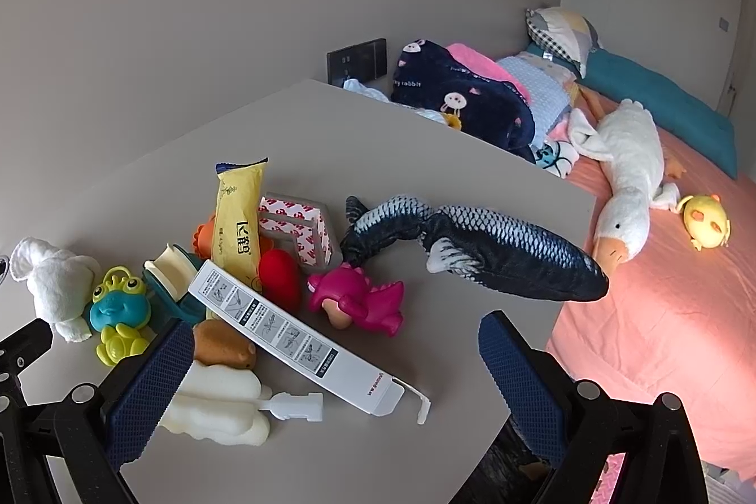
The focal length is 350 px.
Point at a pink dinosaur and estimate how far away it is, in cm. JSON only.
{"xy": [358, 299], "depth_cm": 21.9}
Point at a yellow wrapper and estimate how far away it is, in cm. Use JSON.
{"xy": [239, 222], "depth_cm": 25.1}
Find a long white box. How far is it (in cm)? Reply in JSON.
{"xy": [305, 340], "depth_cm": 19.3}
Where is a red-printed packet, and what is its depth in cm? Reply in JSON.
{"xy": [299, 228], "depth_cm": 28.1}
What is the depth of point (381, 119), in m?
0.46
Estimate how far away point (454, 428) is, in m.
0.18
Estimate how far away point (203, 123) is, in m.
0.47
